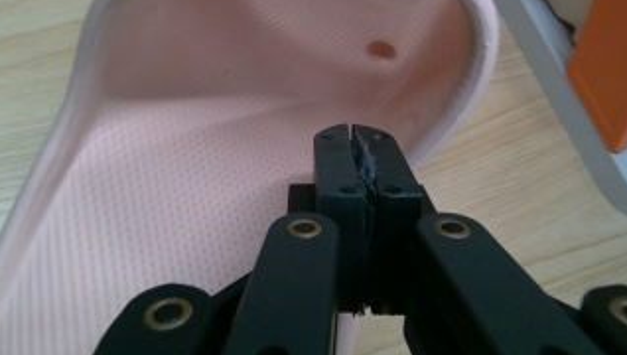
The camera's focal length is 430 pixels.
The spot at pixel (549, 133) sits 178 mm from the camera.
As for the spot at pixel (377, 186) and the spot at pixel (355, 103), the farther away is the spot at pixel (355, 103).
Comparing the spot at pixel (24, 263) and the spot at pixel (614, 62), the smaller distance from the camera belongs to the spot at pixel (24, 263).
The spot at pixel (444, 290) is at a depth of 65 mm.
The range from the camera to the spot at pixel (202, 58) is 141 mm.
